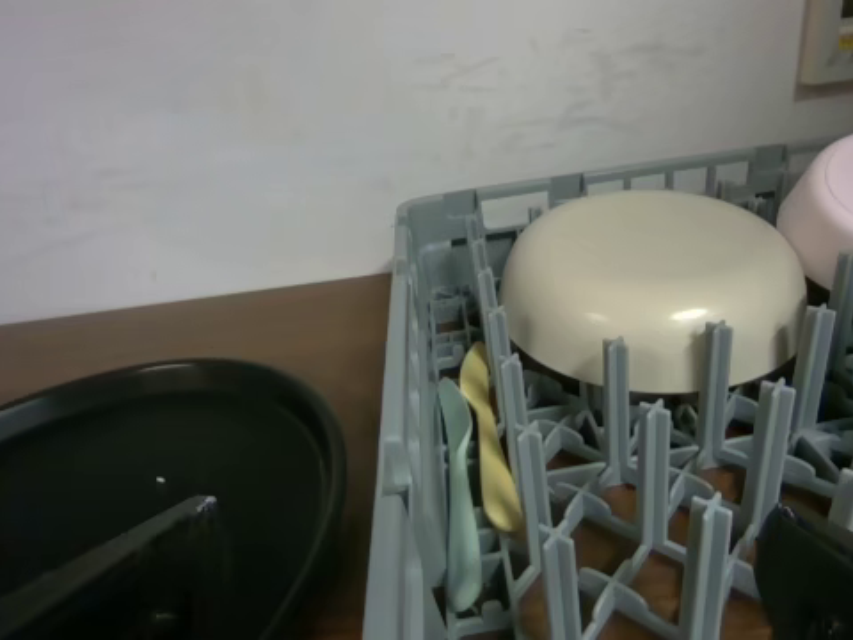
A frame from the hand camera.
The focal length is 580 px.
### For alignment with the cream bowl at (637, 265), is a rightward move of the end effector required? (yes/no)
yes

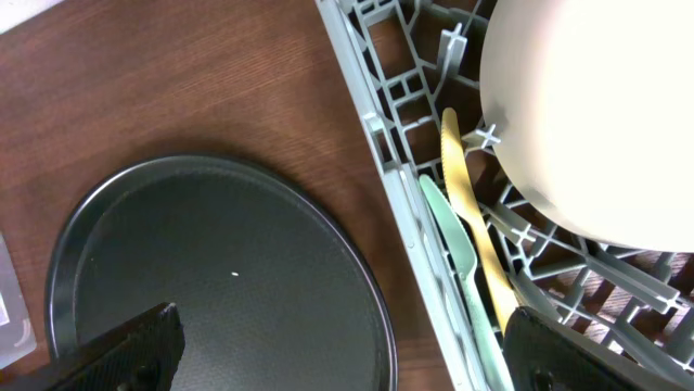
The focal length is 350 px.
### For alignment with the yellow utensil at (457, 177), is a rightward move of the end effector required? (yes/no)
yes

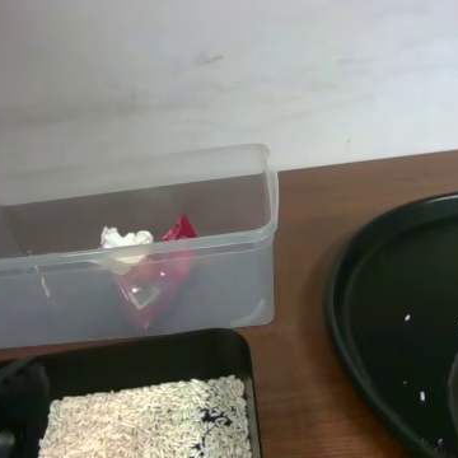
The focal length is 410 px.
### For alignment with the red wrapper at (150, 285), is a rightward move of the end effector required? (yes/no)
no

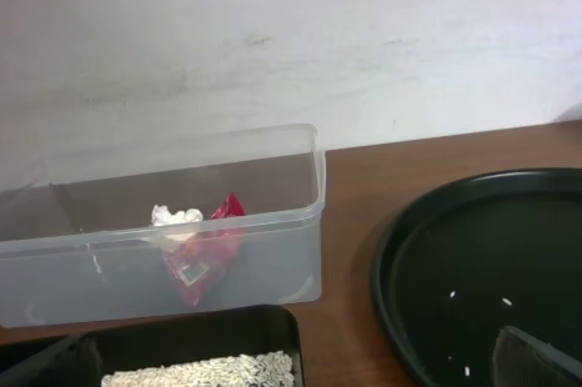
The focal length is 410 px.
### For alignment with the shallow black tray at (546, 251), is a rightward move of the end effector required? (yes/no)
yes

